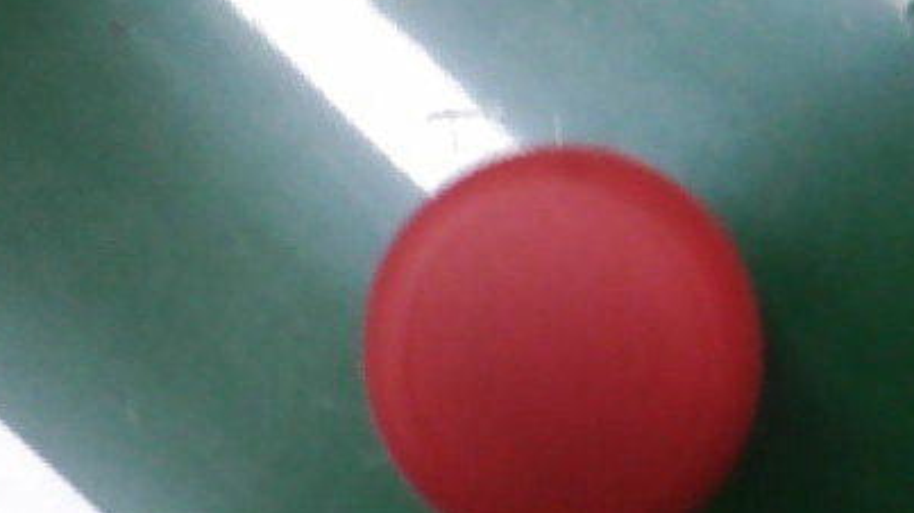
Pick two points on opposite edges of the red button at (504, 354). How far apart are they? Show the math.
Actual size ~ 4.1 cm
Endpoints: (366, 354), (760, 354)
Size in pixels = 760 - 366 = 394 px
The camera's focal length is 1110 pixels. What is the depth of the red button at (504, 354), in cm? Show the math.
Depth = focal length * actual size / size in pixels = 1110 * 4.1 / 394 = 11.6 cm
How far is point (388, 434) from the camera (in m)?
0.12
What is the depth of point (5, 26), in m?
0.18
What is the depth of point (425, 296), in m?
0.11
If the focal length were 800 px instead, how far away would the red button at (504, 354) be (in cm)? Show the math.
Depth = focal length * actual size / size in pixels = 800 * 4.1 / 394 = 8.3 cm
